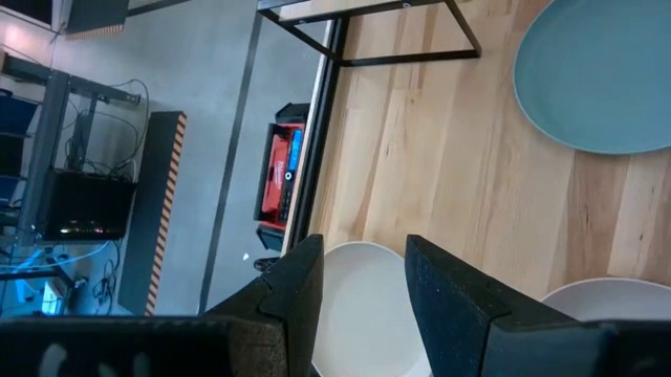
<question>Fingertips to the teal plate at x=592, y=61, what's the distance? Roughly is fine.</question>
<answer>37 cm</answer>
